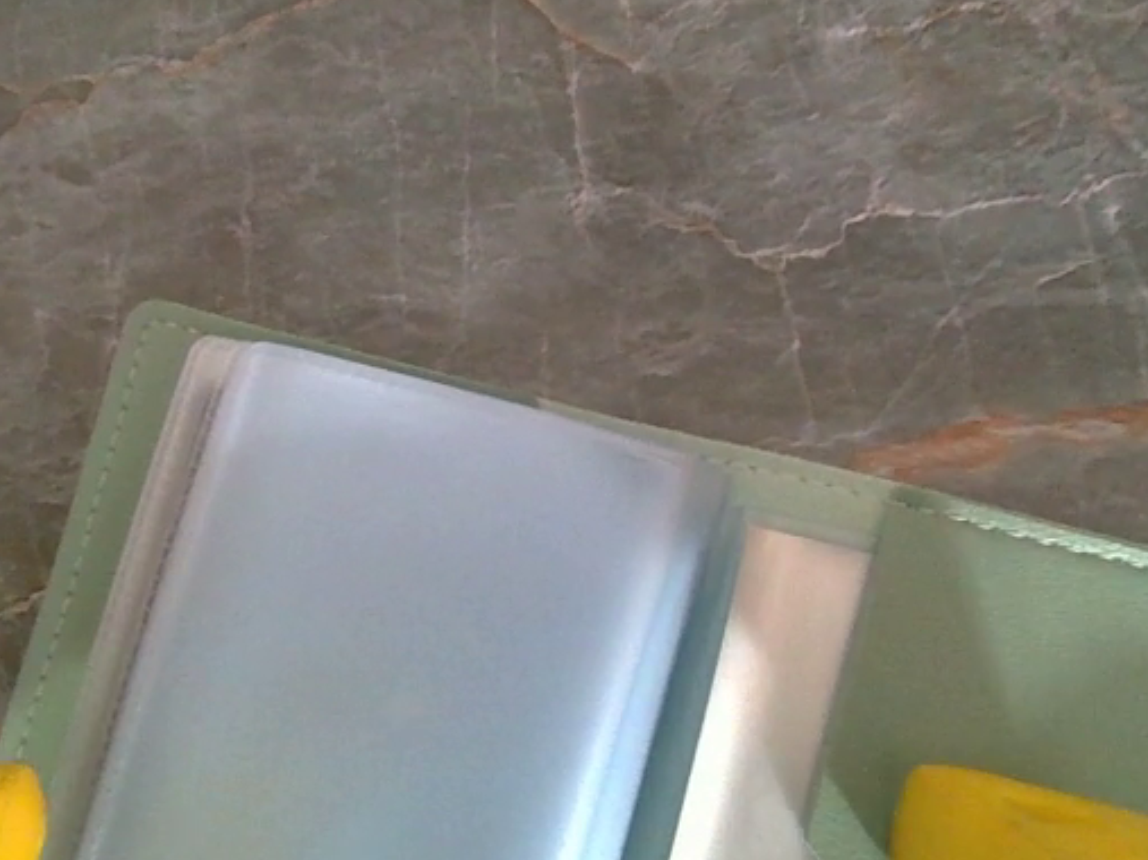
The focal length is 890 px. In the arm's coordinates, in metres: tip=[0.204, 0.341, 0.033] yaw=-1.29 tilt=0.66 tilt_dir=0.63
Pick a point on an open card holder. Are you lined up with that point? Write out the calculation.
Open card holder: pixel (1026, 666)
Going straight down, the gripper lands at: (476, 806)
Offset right in the image: about 0.060 m
Offset up in the image: about 0.015 m
Image right, in the arm's axes = (cos(yaw), sin(yaw)) = (cos(-1.29), sin(-1.29)) = (0.277, -0.961)
Image up, in the arm's axes = (-sin(yaw), cos(yaw)) = (0.961, 0.277)
Move = offset right * image right + offset up * image up = 0.060 * (0.277, -0.961) + 0.015 * (0.961, 0.277) = (0.031, -0.054) m
New position = tip + move = (0.204, 0.341) + (0.031, -0.054) = (0.235, 0.287) m
Distance to move = sqrt(0.031^2 + (-0.054)^2) = 0.062 m
Lined up (within 0.02 m)? 0.062 >= 0.02, so no
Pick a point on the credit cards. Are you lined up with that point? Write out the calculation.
Credit cards: pixel (392, 689)
Going straight down, the gripper lands at: (476, 806)
Offset right in the image: about -0.009 m
Offset up in the image: about 0.012 m
Image right, in the arm's axes = (cos(yaw), sin(yaw)) = (cos(-1.29), sin(-1.29)) = (0.277, -0.961)
Image up, in the arm's axes = (-sin(yaw), cos(yaw)) = (0.961, 0.277)
Move = offset right * image right + offset up * image up = -0.009 * (0.277, -0.961) + 0.012 * (0.961, 0.277) = (0.009, 0.012) m
New position = tip + move = (0.204, 0.341) + (0.009, 0.012) = (0.213, 0.353) m
Distance to move = sqrt(0.009^2 + 0.012^2) = 0.015 m
Lined up (within 0.02 m)? 0.015 < 0.02, so yes
